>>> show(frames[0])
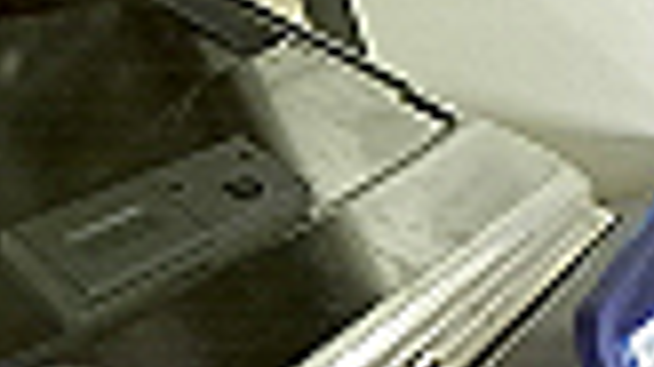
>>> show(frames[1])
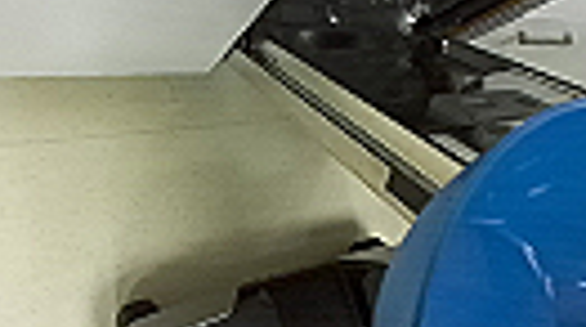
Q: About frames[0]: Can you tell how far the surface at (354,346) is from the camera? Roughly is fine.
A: 40cm.
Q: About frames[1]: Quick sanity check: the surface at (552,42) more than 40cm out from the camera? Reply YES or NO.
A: YES.
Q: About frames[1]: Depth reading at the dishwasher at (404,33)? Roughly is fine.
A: 104cm.
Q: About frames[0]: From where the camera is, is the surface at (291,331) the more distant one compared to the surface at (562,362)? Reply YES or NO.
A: NO.
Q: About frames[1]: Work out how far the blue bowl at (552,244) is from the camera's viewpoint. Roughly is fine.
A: 19cm.
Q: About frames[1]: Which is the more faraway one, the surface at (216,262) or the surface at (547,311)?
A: The surface at (216,262).
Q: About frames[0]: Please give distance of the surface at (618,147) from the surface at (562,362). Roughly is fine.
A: 49cm.
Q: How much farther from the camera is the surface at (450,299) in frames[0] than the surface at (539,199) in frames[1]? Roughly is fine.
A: 28cm.
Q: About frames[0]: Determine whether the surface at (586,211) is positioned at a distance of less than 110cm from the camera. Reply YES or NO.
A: YES.
